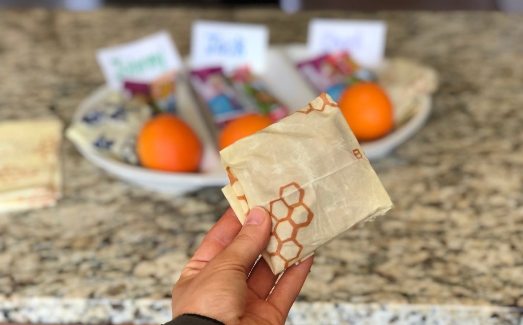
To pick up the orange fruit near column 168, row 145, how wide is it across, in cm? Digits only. 6.8
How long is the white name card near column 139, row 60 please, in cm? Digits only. 9.6
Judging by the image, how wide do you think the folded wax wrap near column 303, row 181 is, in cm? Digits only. 9.4
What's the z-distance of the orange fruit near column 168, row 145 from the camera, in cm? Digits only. 81.1
